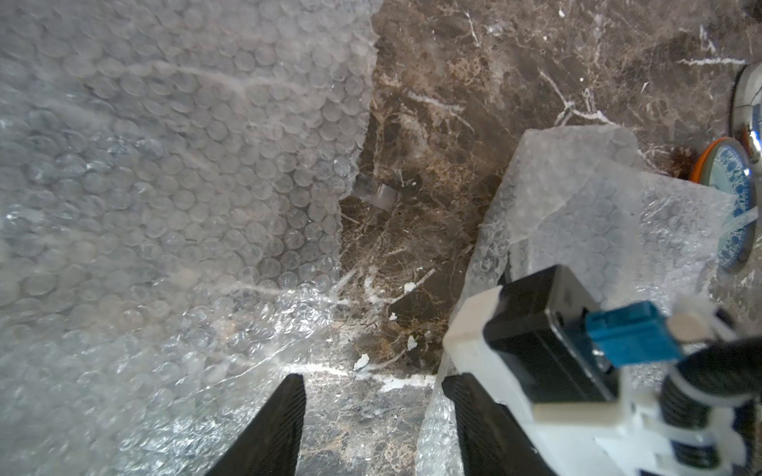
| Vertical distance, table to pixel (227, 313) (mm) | 0 |
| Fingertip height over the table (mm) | 84 |
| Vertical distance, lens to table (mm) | 170 |
